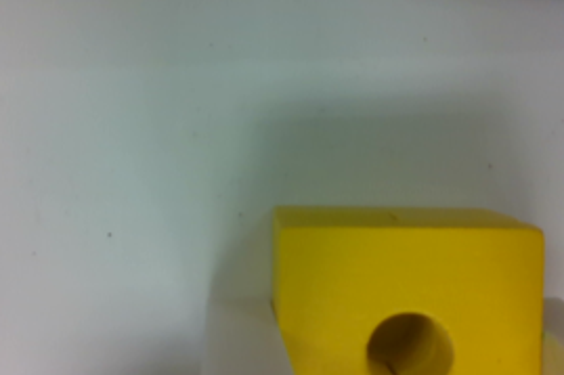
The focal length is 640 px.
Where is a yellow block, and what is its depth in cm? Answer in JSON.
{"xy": [401, 302], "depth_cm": 12.4}
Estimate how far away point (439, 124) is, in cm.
15.4
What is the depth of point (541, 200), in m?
0.156
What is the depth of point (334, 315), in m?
0.124
